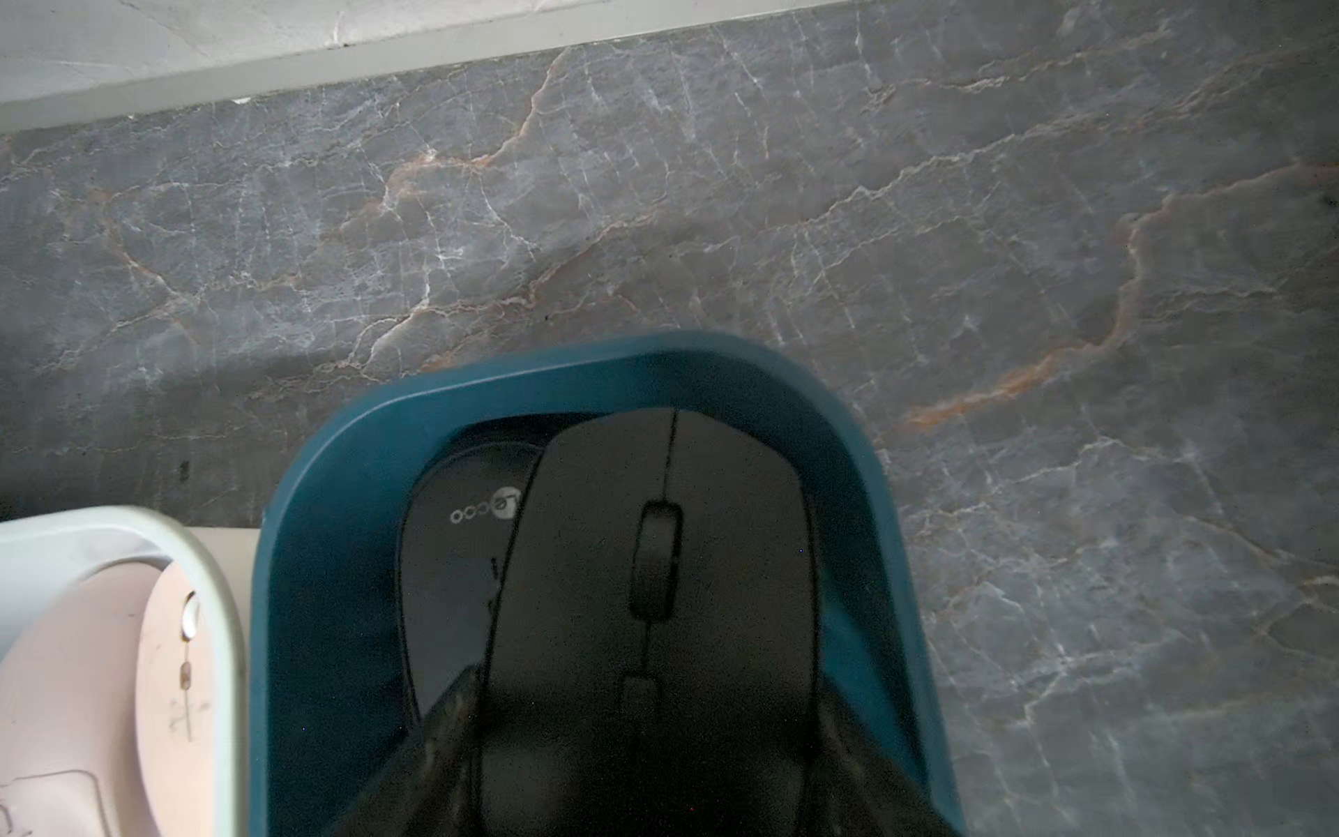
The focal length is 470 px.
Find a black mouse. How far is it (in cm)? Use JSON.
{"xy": [651, 566], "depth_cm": 7.4}
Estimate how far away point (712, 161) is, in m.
0.195
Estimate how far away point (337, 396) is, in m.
0.201
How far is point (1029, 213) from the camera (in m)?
0.176
